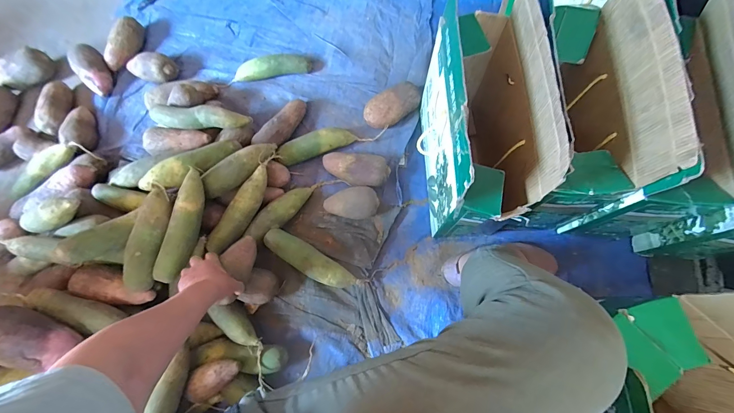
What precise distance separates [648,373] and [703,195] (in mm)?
363

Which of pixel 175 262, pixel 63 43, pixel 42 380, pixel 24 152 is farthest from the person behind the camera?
pixel 63 43

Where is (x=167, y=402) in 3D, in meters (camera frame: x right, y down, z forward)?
(-0.334, 0.328, 0.541)

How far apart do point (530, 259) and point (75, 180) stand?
0.980 m

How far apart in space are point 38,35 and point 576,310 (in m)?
1.383

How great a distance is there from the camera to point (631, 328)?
356 millimetres

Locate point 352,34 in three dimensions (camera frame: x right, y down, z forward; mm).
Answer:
(-40, -467, 880)

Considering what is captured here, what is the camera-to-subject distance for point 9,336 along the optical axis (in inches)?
19.35

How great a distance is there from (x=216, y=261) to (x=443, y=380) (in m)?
0.458

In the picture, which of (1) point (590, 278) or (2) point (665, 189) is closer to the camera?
(2) point (665, 189)

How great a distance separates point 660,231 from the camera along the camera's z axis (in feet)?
2.043

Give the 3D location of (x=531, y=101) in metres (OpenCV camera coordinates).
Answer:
(0.260, -0.166, 0.512)

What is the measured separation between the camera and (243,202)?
686mm

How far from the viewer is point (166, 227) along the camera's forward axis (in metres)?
0.629

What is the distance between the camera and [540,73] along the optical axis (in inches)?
18.77

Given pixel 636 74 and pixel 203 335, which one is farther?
pixel 203 335

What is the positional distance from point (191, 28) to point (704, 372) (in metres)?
1.276

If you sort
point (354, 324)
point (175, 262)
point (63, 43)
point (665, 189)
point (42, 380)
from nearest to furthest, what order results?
point (42, 380), point (665, 189), point (175, 262), point (354, 324), point (63, 43)

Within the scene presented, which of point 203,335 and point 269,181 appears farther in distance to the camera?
point 269,181

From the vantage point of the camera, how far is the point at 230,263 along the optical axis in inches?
23.92

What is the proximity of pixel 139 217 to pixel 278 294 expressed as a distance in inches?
12.19

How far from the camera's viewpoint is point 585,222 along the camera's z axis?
0.627 metres

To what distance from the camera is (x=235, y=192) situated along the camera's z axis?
70.1 centimetres
